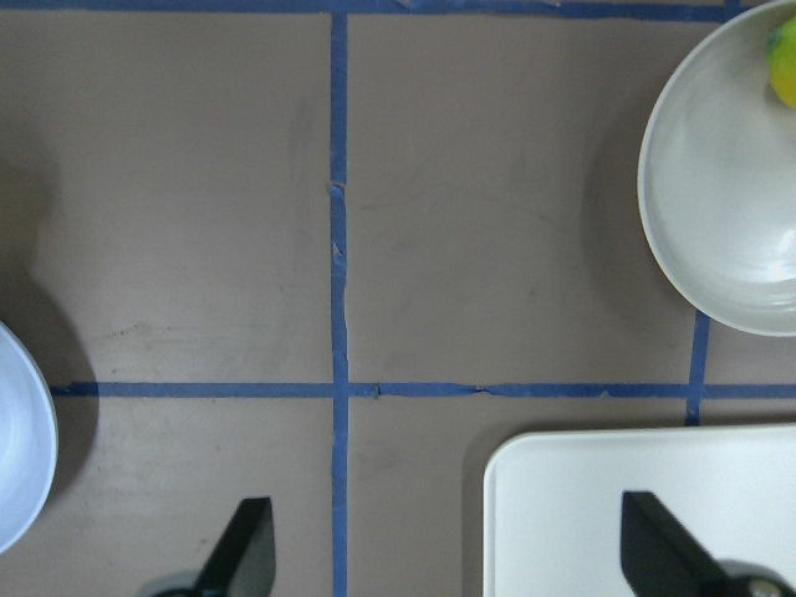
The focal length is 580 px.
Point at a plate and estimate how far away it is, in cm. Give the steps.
Position in the image: (717, 161)
Endpoints: (717, 30), (717, 319)
Apparent size = 319 - 30 = 289 px
Actual size ≈ 16.8 cm
Distance from the camera = focal length × actual size / apparent size = 580 × 16.8 / 289 = 33.7 cm
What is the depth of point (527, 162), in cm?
35.8
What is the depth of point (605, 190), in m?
0.36
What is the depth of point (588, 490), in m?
0.39
